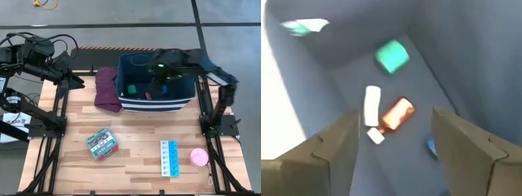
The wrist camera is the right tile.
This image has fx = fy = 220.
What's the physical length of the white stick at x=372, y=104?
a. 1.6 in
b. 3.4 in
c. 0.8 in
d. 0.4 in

b

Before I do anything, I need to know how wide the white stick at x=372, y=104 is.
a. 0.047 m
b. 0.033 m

b

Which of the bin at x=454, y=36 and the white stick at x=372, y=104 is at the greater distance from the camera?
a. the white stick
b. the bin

a

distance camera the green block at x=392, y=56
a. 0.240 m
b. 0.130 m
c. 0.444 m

c

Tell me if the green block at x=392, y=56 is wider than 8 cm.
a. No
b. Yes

a

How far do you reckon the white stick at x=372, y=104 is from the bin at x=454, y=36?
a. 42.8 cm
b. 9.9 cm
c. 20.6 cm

c

